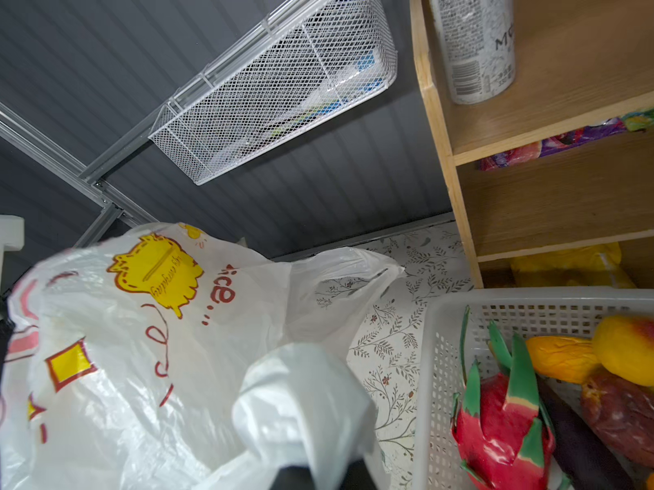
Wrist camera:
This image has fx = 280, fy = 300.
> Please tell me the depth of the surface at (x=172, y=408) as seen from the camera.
Its depth is about 12.4cm.
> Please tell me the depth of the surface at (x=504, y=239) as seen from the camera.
Its depth is about 33.1cm.
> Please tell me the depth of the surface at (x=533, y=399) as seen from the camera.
Its depth is about 29.9cm.
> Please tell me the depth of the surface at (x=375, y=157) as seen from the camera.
Its depth is about 56.2cm.
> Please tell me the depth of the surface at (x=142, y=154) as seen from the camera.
Its depth is about 65.2cm.
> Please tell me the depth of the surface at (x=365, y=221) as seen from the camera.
Its depth is about 70.7cm.
